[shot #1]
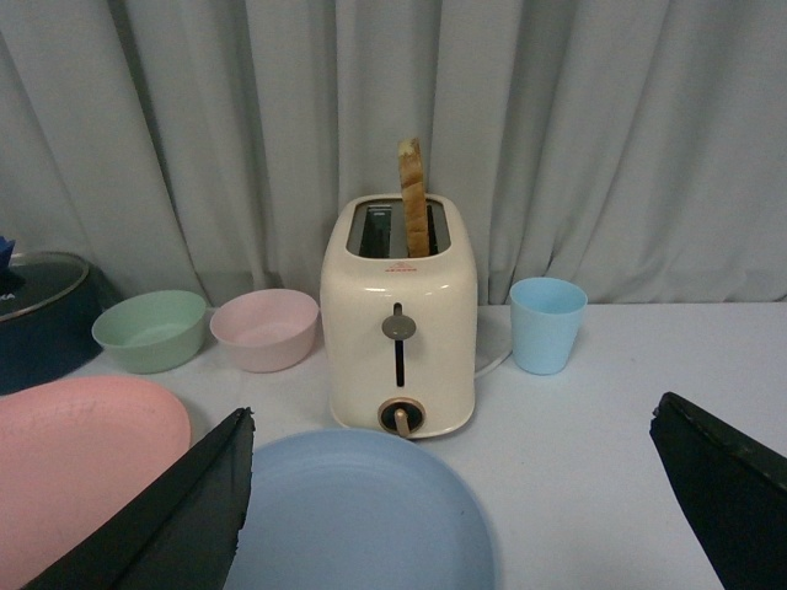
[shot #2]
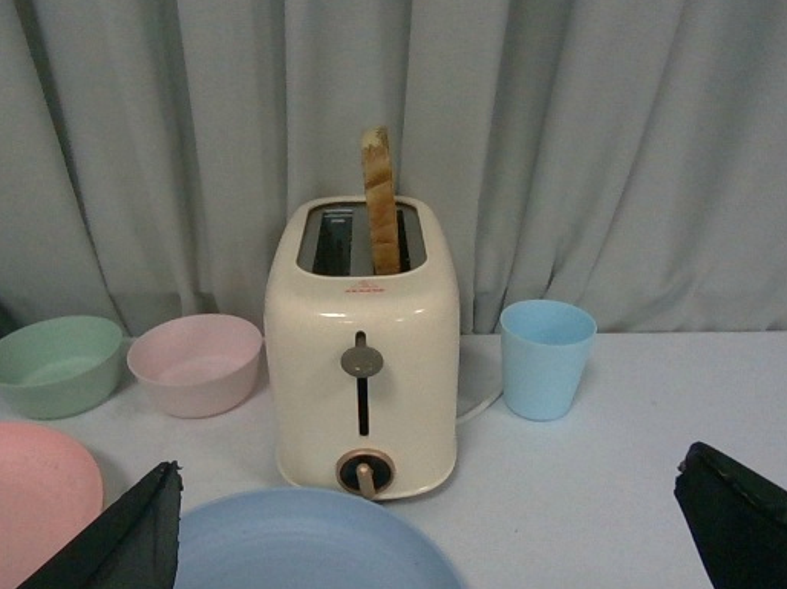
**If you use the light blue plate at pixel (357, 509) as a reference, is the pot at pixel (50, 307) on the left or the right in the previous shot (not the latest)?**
Left

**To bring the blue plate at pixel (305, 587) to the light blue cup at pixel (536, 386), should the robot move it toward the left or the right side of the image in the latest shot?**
Right

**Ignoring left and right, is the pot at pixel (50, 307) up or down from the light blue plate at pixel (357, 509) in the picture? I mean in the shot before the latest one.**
Up

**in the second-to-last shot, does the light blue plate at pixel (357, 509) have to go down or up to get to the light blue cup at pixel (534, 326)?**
Up

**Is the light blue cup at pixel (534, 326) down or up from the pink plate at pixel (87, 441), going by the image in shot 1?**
Up

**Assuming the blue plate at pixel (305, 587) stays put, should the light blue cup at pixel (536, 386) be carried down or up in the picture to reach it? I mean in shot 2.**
Down

